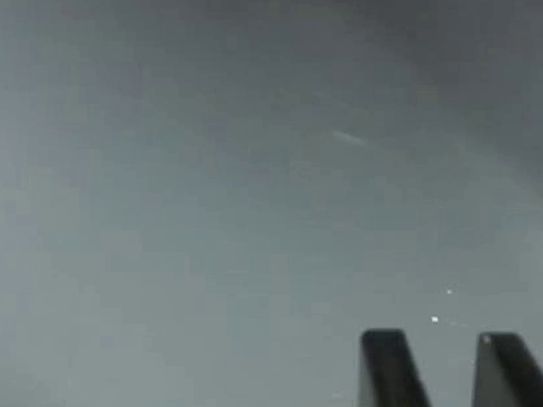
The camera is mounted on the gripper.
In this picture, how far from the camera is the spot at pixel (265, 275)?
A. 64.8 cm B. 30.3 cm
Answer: B
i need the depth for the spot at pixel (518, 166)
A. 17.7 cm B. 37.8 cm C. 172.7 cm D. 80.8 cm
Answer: B
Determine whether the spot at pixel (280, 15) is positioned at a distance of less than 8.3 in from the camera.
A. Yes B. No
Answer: B
